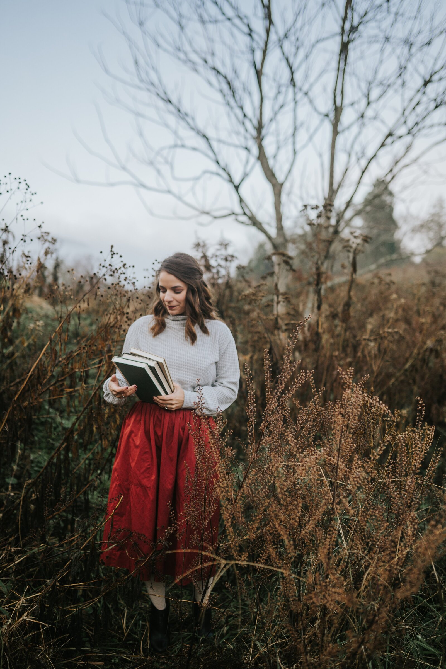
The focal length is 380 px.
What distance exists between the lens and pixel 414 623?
172 centimetres

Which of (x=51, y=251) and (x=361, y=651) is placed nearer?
(x=361, y=651)

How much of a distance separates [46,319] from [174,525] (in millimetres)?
4522

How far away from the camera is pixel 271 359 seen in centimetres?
347

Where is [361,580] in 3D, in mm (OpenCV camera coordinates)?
(499, 885, 1371)

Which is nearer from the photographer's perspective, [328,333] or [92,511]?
[92,511]

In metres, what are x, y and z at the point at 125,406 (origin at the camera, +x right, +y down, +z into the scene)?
(-0.72, 0.54, 2.82)

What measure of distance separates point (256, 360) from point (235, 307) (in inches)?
30.6

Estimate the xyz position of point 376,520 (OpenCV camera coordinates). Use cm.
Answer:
(59, 71, 146)

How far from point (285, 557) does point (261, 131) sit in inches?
171

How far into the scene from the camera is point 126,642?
199cm

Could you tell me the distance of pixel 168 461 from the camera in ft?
6.41

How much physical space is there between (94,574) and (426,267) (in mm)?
11817

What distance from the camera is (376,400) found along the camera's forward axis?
1651 mm

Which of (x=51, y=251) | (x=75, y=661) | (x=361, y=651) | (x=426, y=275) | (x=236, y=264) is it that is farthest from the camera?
(x=426, y=275)

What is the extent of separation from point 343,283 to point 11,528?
5.44 meters

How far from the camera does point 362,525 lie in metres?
1.33

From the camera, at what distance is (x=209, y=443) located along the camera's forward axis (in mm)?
1589

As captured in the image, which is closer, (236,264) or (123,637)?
(123,637)

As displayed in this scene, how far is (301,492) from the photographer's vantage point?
1.44 meters

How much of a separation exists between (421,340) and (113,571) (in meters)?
3.43

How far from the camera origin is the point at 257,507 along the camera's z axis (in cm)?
155

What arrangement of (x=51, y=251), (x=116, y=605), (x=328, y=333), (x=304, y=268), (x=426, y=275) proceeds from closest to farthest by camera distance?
(x=116, y=605) < (x=51, y=251) < (x=328, y=333) < (x=304, y=268) < (x=426, y=275)
